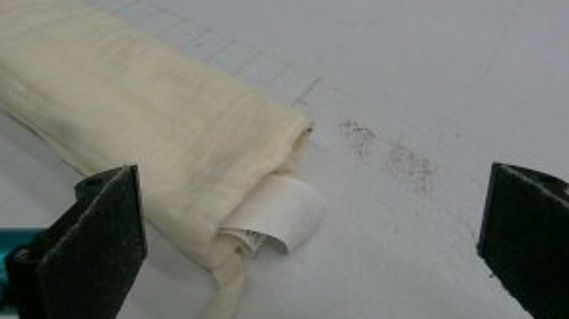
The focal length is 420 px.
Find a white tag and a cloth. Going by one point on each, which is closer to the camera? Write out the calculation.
White tag: pixel (278, 216), depth ≈ 15.4 cm
Cloth: pixel (98, 96), depth ≈ 17.9 cm
Comparison: 15.4 < 17.9
Answer: white tag
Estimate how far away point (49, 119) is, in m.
0.17
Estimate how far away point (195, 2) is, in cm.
27.8
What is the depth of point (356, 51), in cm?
25.0
